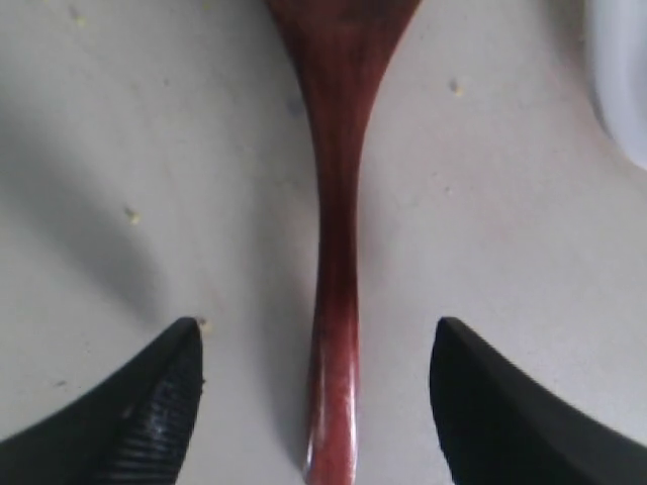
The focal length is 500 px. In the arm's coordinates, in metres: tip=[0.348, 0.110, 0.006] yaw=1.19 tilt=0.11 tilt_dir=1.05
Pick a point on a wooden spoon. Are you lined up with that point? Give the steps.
Wooden spoon: at (340, 40)
Going straight down, the gripper lands at: (314, 329)
Gap right in the picture ≈ 0.003 m
Gap up in the picture ≈ 0.070 m
Picture right, in the arm's axes = (cos(yaw), sin(yaw)) = (cos(1.19), sin(1.19)) = (0.372, 0.928)
Picture up, in the arm's axes = (-sin(yaw), cos(yaw)) = (-0.928, 0.372)
Move = gap right × picture right + gap up × picture up = 0.003 × (0.372, 0.928) + 0.070 × (-0.928, 0.372) = (-0.064, 0.029) m
Target = tip + move = (0.348, 0.110) + (-0.064, 0.029) = (0.284, 0.139) m
Distance to move = √((-0.064)² + 0.029²) = 0.070 m
Lined up (within 0.02 m)? 0.070 ≥ 0.02, so no
